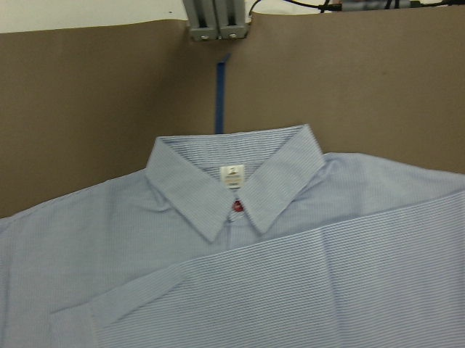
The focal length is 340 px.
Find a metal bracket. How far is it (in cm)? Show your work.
Pixel: (215, 19)
Edges: (188, 20), (245, 17)
Apparent size = √((245 − 188)² + (20 − 17)²) = 57 px
Physical size ≈ 6.1 cm
Depth = focal length × physical size / apparent size = 340 × 6.1 / 57 = 36.4 cm
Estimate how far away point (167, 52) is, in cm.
40.2
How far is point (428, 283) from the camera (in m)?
0.33
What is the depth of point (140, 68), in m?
0.40
